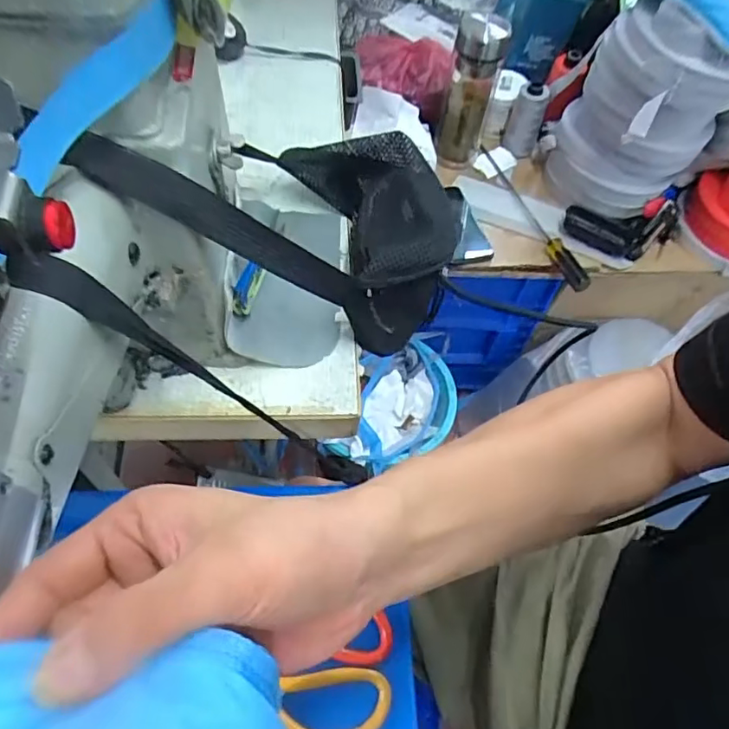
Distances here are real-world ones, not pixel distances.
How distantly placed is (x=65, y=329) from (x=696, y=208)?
37.77 inches

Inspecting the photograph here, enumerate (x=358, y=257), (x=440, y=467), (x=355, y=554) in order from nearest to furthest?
(x=355, y=554), (x=440, y=467), (x=358, y=257)

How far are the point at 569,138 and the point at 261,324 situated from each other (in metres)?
0.726

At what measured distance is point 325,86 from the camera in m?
0.657

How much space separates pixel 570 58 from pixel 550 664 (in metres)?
0.987

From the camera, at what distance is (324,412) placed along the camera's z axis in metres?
0.431

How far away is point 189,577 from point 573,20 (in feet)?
3.974

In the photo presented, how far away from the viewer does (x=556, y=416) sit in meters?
0.311

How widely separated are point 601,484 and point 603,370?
2.787 ft

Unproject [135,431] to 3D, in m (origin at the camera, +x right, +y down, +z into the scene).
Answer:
(-0.175, 0.052, 0.424)

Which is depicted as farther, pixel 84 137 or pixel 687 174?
pixel 687 174

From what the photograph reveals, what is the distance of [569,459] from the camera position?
0.981 feet

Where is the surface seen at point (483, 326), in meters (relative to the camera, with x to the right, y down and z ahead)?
(0.223, -0.069, 1.068)

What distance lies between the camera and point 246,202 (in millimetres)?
519

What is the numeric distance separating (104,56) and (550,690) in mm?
490

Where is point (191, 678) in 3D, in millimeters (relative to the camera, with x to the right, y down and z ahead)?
(-53, 97, 167)

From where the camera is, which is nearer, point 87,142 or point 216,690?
point 216,690

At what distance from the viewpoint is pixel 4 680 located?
0.537 feet

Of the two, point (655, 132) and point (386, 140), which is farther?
point (655, 132)

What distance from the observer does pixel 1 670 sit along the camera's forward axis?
0.165 meters

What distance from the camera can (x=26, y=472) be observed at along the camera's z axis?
0.753ft

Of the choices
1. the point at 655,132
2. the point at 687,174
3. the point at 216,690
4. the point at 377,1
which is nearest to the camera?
the point at 216,690

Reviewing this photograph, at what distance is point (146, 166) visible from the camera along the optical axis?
0.315 metres
